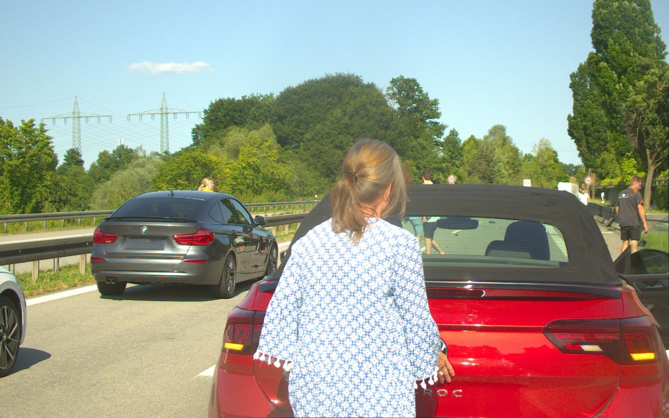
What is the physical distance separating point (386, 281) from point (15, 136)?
70734 millimetres

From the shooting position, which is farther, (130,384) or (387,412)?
(130,384)

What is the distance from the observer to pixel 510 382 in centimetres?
399

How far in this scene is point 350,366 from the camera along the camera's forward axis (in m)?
3.56

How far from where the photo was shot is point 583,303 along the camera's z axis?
4058 millimetres

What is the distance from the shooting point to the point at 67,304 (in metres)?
15.2

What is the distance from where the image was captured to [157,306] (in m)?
15.1

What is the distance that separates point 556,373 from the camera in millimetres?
4033

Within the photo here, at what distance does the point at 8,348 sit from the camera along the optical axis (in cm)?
930

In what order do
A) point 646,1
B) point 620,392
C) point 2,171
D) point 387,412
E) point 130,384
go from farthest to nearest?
point 2,171 → point 646,1 → point 130,384 → point 620,392 → point 387,412

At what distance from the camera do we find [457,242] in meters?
3.82

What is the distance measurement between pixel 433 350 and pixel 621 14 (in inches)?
2299

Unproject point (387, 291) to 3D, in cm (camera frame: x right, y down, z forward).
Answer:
(17, 26, 362)

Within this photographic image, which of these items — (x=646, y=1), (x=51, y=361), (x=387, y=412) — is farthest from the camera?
(x=646, y=1)

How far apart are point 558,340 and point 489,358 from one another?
25cm

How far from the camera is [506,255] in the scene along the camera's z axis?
418 centimetres

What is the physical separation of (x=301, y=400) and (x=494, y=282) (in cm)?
104

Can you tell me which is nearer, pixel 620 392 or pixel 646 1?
pixel 620 392

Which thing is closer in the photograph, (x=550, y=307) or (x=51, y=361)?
(x=550, y=307)

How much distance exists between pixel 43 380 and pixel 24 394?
0.56 meters

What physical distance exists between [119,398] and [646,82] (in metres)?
53.9

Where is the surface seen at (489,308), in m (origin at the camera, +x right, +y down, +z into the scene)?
(0.54, 0.36, 4.12)

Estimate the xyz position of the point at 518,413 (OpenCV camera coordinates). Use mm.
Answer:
(626, 697, 4015)
